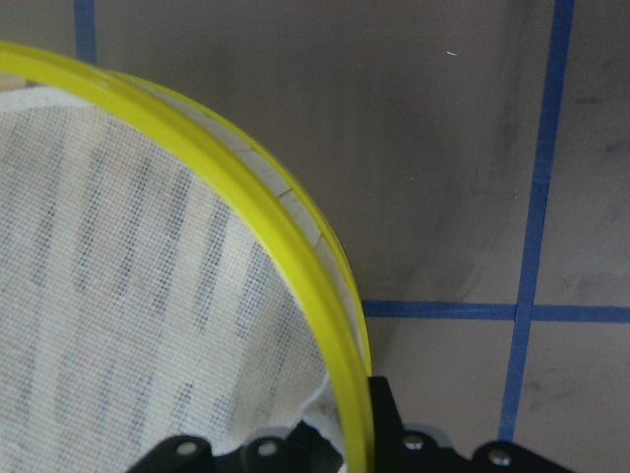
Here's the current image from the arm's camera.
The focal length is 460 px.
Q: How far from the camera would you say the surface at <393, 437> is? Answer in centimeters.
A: The surface at <393, 437> sits about 11.8 centimeters away.
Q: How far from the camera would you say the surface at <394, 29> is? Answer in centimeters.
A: The surface at <394, 29> sits about 22.8 centimeters away.
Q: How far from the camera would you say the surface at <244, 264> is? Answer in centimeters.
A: The surface at <244, 264> sits about 14.1 centimeters away.
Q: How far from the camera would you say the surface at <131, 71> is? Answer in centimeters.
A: The surface at <131, 71> sits about 23.1 centimeters away.
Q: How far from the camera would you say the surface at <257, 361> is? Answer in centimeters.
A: The surface at <257, 361> sits about 14.7 centimeters away.
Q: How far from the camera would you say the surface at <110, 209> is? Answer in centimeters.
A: The surface at <110, 209> sits about 14.0 centimeters away.
